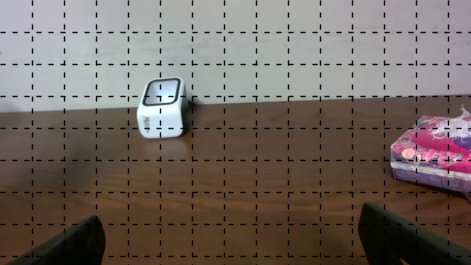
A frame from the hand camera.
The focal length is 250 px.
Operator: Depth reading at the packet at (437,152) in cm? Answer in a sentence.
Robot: I'd estimate 29.2 cm.
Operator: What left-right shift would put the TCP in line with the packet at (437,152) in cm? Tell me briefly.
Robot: Probably 24.7 cm to the right.
